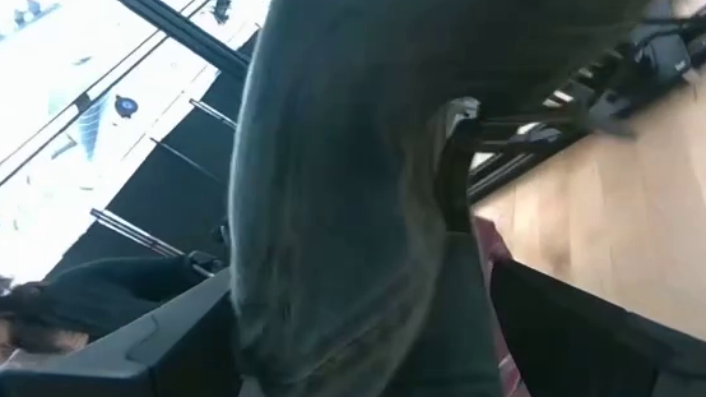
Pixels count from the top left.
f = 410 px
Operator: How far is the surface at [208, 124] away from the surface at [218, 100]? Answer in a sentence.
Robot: The surface at [208, 124] and the surface at [218, 100] sit about 25.4 centimetres from each other.
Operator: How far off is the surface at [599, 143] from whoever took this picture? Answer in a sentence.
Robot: In this image, the depth of the surface at [599, 143] is roughly 59.8 centimetres.
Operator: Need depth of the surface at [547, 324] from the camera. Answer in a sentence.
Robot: The z-distance from the camera to the surface at [547, 324] is 8.4 centimetres.
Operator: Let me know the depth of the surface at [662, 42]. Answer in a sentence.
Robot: From the look of it, the surface at [662, 42] is 54.1 centimetres from the camera.
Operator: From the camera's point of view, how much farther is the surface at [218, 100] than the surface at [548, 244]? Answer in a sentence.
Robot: The front-to-back separation from the surface at [548, 244] back to the surface at [218, 100] is 256.6 centimetres.
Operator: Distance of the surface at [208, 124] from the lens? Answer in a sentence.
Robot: The distance from the camera to the surface at [208, 124] is 299.4 centimetres.
